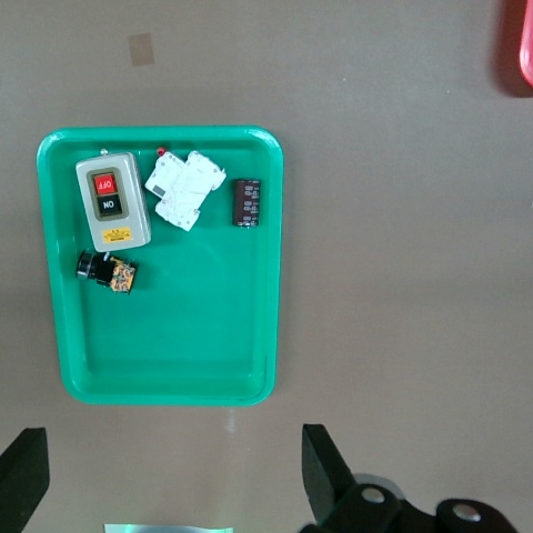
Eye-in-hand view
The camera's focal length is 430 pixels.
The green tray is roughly 260 mm across.
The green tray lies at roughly 542 mm from the camera.
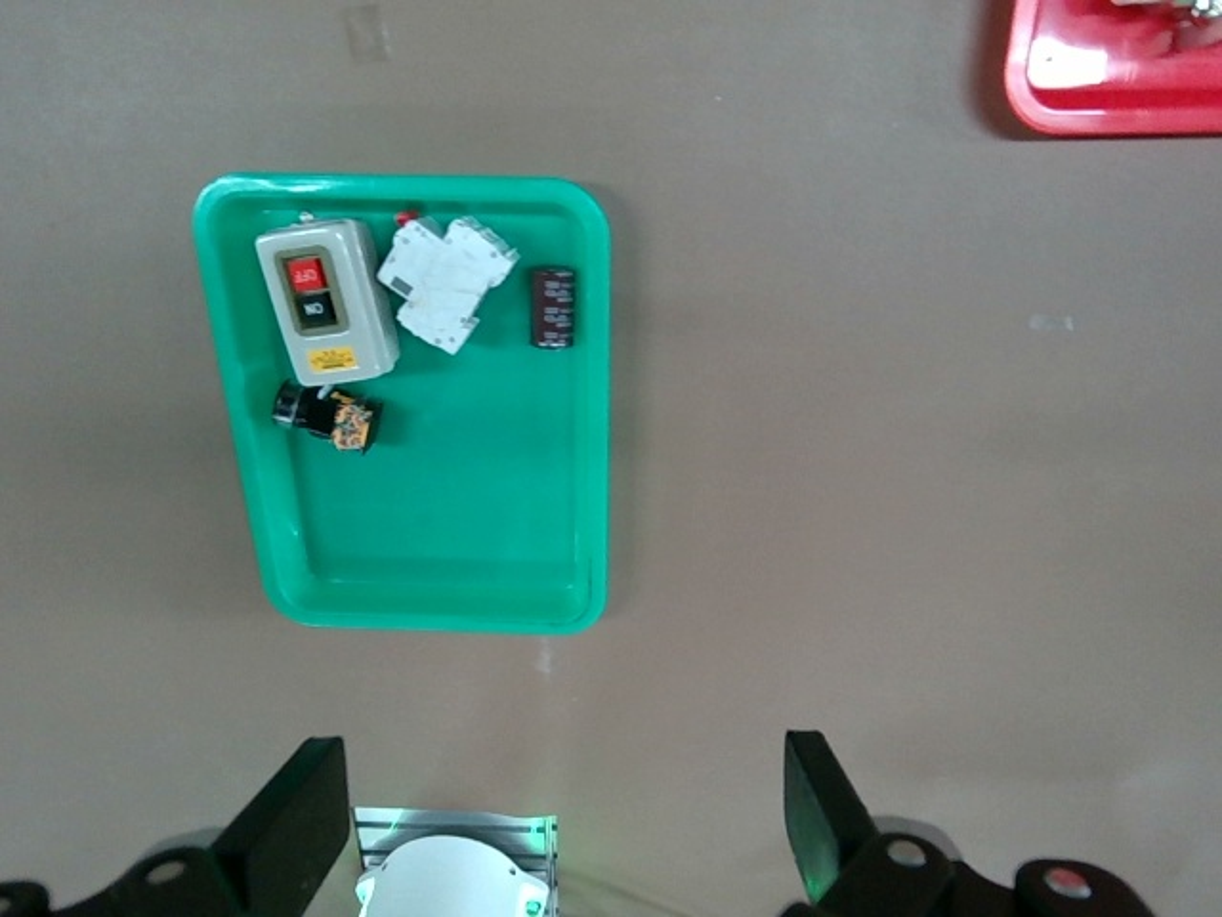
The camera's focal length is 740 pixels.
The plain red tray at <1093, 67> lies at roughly 439 mm from the camera.
